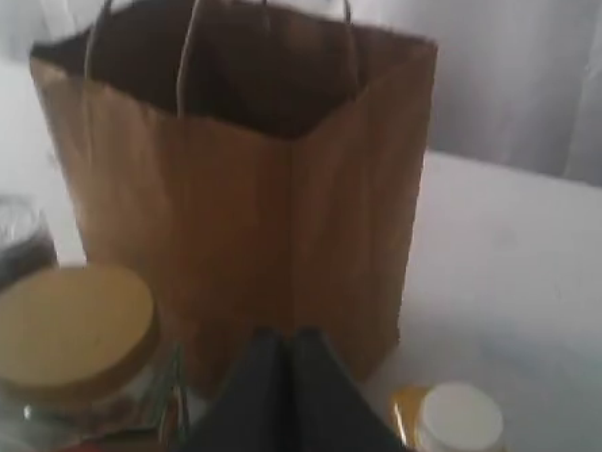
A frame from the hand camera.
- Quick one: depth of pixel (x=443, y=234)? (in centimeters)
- 69.3 centimetres
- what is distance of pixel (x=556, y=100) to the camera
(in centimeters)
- 78.8 centimetres
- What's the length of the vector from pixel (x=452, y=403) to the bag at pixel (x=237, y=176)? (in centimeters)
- 15.2 centimetres
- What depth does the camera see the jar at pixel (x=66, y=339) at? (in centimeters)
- 34.7 centimetres
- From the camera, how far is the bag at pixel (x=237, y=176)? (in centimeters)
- 33.5 centimetres
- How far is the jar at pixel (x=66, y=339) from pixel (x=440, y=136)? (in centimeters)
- 63.4 centimetres
